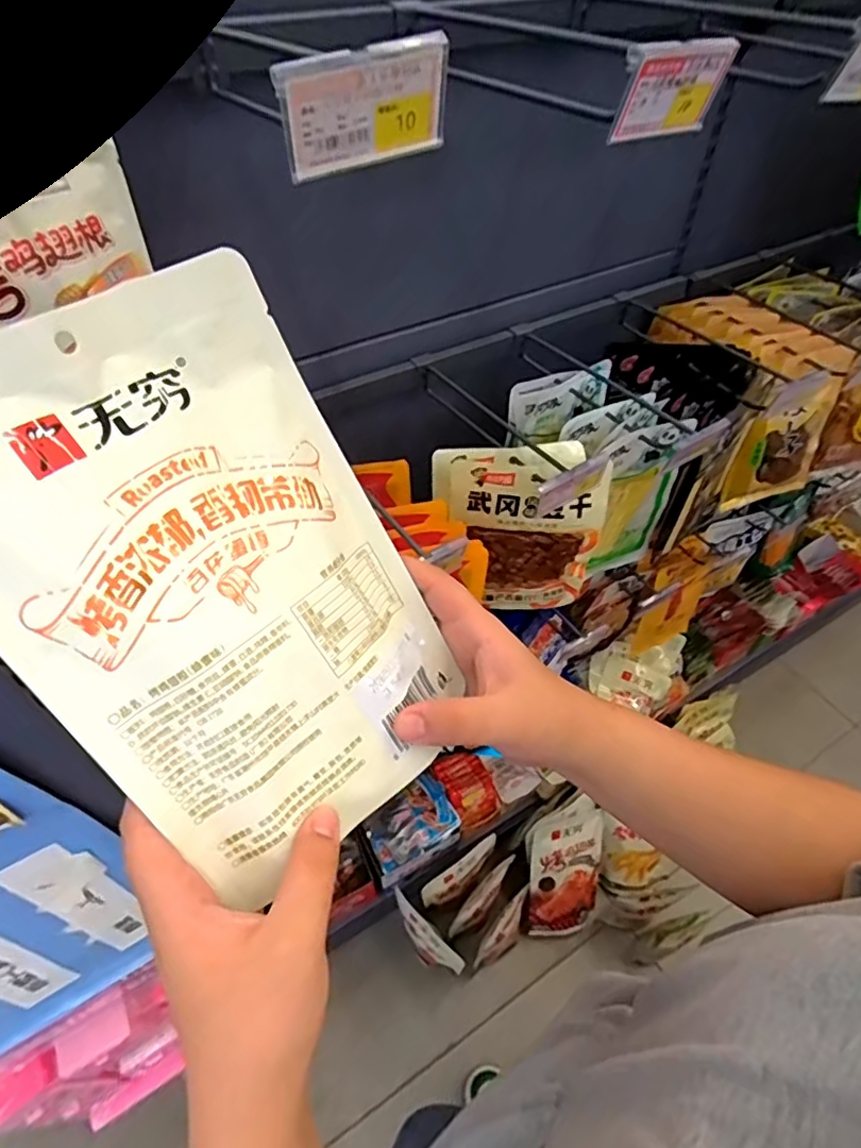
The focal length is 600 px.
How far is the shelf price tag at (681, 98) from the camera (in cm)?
35.0
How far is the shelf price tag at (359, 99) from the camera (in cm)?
27.5
